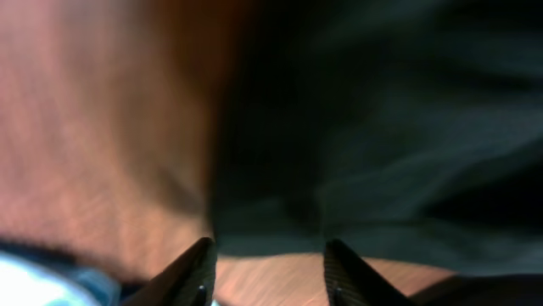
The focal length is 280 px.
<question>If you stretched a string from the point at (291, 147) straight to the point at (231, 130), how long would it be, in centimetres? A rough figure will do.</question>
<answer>Approximately 2 cm</answer>
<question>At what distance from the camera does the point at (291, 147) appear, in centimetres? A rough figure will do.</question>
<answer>Approximately 8 cm</answer>
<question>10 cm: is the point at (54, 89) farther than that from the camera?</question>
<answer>No</answer>
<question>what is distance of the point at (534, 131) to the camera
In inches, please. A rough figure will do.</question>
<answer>Approximately 3 in</answer>
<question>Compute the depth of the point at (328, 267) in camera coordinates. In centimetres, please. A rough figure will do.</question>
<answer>Approximately 9 cm</answer>
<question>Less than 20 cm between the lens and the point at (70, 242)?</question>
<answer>Yes</answer>
